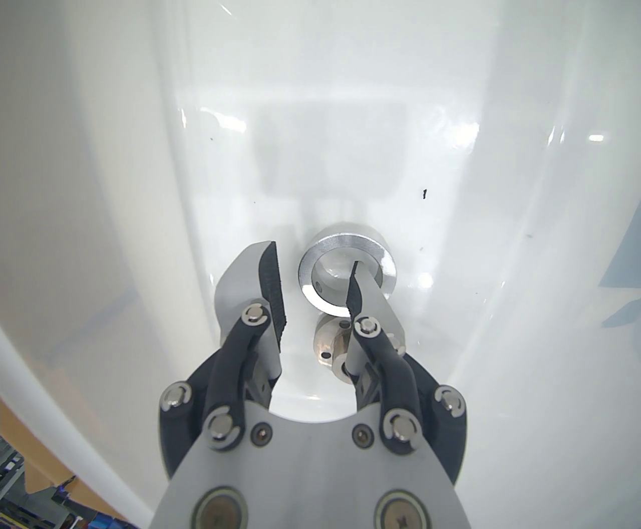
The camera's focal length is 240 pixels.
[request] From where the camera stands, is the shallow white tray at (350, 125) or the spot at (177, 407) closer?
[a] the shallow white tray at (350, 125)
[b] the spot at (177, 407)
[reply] [b] the spot at (177, 407)
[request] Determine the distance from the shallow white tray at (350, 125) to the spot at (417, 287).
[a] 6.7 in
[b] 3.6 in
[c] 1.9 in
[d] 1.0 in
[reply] [b] 3.6 in
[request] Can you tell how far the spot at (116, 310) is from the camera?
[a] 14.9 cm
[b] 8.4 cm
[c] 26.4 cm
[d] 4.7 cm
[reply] [a] 14.9 cm
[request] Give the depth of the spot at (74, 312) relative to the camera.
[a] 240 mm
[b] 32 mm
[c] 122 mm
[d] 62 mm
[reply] [c] 122 mm
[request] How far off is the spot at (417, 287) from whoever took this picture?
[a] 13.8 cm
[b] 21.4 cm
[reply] [a] 13.8 cm
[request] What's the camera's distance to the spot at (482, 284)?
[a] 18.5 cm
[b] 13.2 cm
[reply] [b] 13.2 cm
